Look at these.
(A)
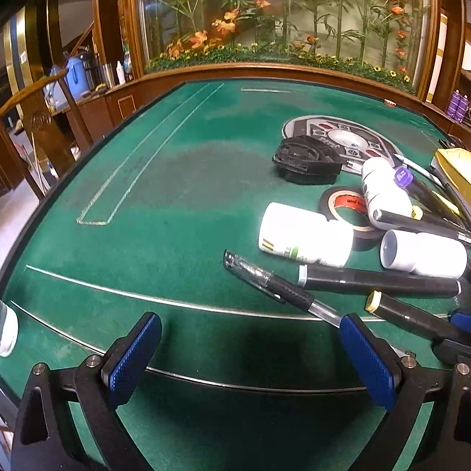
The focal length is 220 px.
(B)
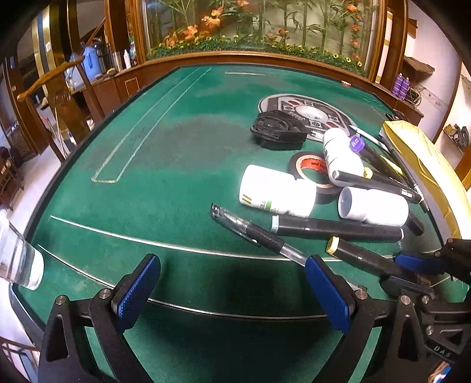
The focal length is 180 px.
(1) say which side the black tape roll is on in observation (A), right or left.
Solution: right
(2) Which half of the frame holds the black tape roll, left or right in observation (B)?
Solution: right
